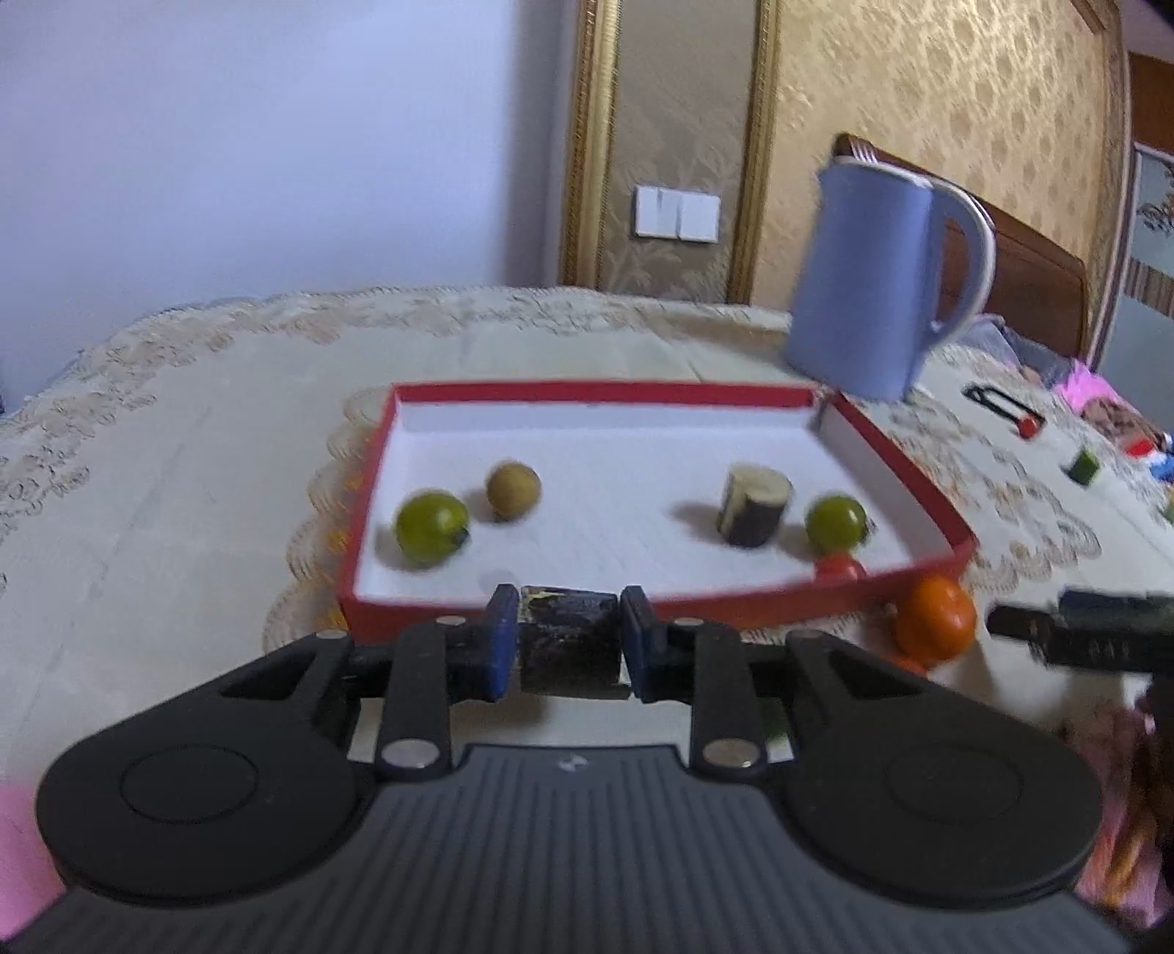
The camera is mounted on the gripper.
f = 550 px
Q: Going by the photo, to move the brown longan to where the small red tomato near (839, 565) is, would you go right or left?
[A] left
[B] right
A: B
Q: Is the brown longan slimmer than 6 centimeters?
[A] Yes
[B] No
A: A
